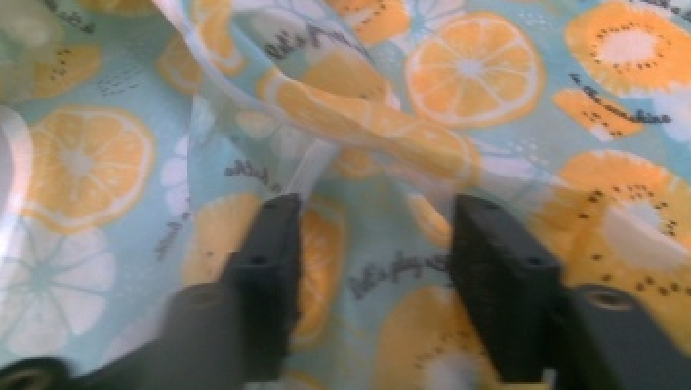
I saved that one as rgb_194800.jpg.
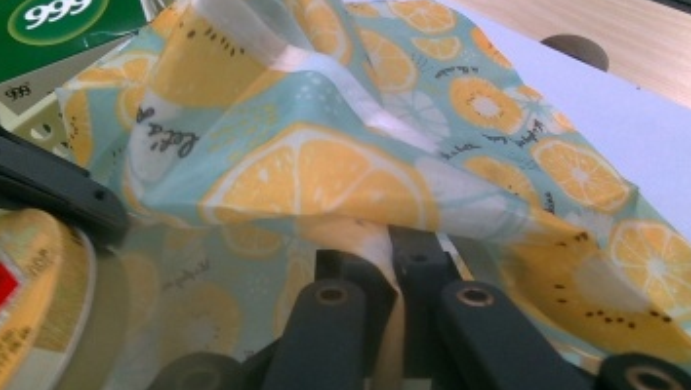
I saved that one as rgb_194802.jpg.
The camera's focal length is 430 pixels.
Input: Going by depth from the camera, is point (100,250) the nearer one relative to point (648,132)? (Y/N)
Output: Y.
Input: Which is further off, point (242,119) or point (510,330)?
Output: Point (242,119).
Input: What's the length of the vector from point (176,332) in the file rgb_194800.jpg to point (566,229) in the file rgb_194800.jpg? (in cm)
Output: Around 8.9 centimeters.
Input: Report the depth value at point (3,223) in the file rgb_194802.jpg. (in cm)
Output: Around 11.8 centimeters.
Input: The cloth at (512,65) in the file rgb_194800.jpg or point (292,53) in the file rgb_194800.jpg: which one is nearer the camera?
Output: Point (292,53) in the file rgb_194800.jpg.
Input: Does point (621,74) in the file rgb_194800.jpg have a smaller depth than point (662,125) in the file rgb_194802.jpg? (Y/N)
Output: Y.
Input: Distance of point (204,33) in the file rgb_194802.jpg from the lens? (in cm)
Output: Around 10.2 centimeters.
